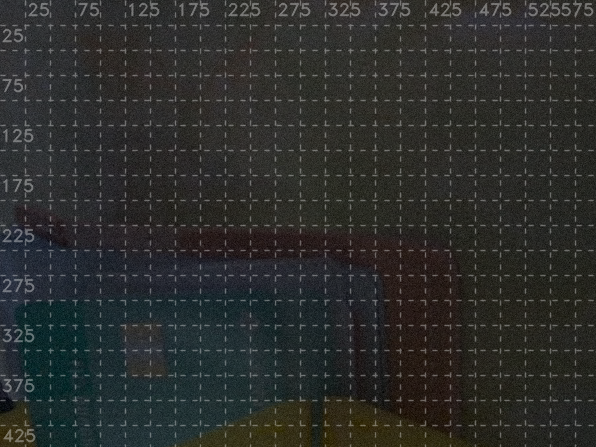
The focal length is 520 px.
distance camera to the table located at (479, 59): 7 cm
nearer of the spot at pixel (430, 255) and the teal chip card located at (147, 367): The spot at pixel (430, 255)
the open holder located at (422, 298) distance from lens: 8 cm
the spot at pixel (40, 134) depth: 24 cm
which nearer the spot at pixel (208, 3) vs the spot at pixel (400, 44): The spot at pixel (400, 44)
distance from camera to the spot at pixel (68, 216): 23 cm
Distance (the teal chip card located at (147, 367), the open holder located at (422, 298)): 6 cm
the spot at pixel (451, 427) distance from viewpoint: 8 cm
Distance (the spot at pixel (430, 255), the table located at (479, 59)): 3 cm
